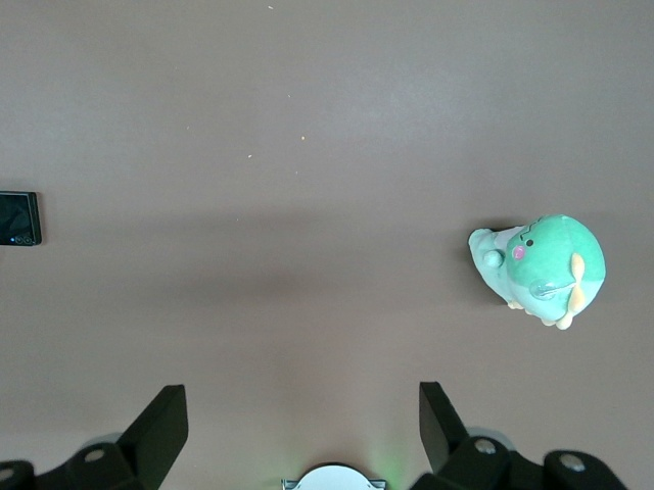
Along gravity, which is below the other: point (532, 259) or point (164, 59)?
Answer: point (164, 59)
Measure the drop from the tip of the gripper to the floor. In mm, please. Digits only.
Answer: 449
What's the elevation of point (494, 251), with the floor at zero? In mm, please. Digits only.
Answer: 88
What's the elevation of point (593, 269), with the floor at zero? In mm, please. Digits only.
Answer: 178
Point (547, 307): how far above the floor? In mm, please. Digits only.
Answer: 166
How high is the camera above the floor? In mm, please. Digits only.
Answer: 594
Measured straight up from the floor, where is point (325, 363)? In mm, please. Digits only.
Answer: 0
